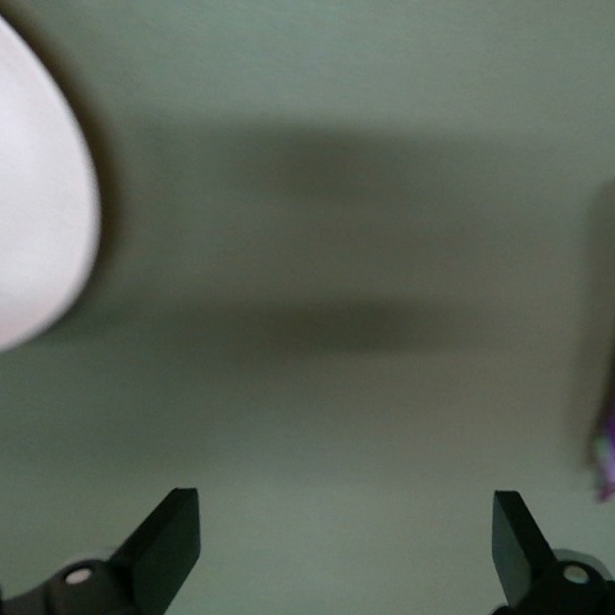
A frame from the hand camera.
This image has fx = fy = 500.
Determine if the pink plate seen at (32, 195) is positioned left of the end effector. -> yes
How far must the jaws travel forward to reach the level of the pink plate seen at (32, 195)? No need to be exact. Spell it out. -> ten centimetres
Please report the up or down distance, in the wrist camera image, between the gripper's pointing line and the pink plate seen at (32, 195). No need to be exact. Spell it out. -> eleven centimetres up
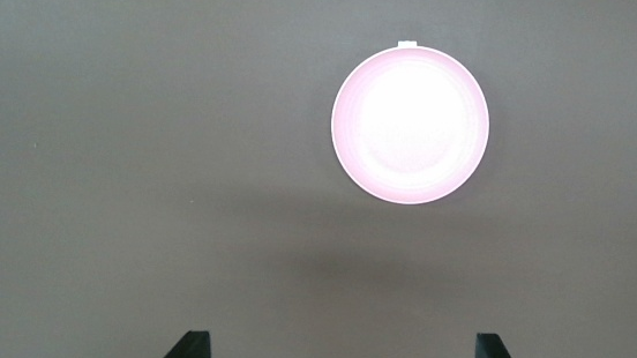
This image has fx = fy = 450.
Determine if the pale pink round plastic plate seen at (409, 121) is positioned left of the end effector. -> no
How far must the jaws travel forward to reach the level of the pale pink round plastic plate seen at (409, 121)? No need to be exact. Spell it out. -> forty-two centimetres
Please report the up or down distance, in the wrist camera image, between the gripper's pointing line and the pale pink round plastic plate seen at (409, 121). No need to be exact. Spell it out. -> nine centimetres up
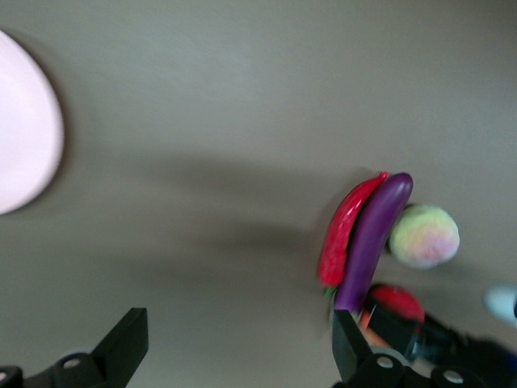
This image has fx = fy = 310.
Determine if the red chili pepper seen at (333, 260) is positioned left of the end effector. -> no
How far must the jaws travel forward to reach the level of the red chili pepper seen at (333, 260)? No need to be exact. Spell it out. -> twenty-two centimetres
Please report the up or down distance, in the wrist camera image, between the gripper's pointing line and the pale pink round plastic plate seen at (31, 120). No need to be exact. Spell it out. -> thirteen centimetres up
